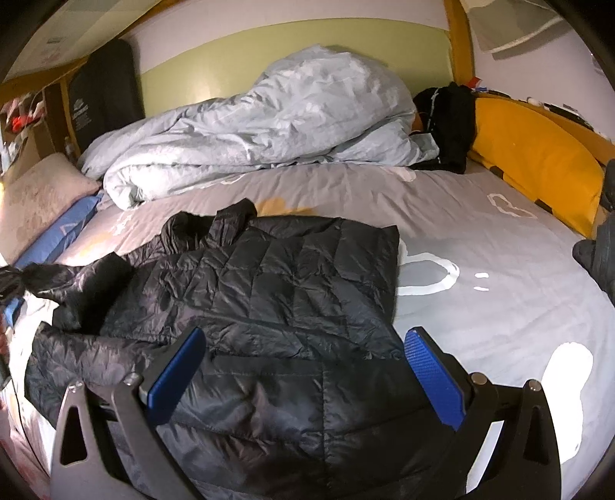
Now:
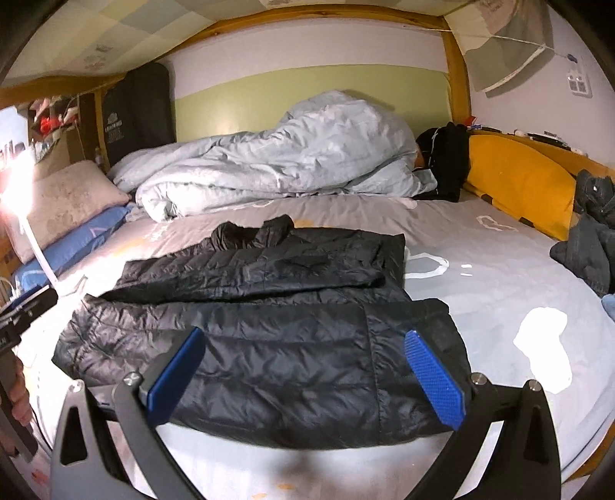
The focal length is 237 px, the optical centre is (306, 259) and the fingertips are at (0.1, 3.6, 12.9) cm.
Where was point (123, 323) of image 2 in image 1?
[68, 361]
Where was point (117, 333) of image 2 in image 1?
[65, 374]
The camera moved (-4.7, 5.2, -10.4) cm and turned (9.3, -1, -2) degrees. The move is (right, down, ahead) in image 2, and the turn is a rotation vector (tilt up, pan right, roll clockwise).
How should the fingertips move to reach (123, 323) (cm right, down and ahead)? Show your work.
Match in image 1: (68, 361)
Lens distortion: too large to triangulate
Depth by eye ≈ 23.5 cm
Right of the camera ≈ -24.1 cm
Down from the camera ≈ 8.5 cm
From the fingertips = (right, down, depth) - fingertips = (-24.1, 8.5, 23.5) - (0.1, 3.6, 12.9) = (-24.2, 4.9, 10.6) cm
Between the fingers? no
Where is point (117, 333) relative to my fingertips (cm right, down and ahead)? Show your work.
Match in image 1: (65, 374)
Lens distortion: too large to triangulate
Depth by eye ≈ 22.1 cm
Right of the camera ≈ -24.3 cm
Down from the camera ≈ 9.5 cm
From the fingertips = (right, down, depth) - fingertips = (-24.3, 9.5, 22.1) - (0.1, 3.6, 12.9) = (-24.4, 5.9, 9.2) cm
Between the fingers? no
